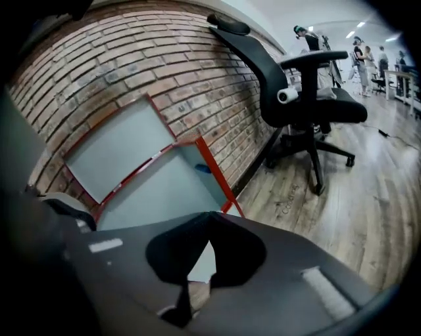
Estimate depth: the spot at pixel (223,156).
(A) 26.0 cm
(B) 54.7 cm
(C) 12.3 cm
B
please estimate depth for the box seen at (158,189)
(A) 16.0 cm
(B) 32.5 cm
B
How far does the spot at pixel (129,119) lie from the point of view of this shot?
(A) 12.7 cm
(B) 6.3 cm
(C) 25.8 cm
C
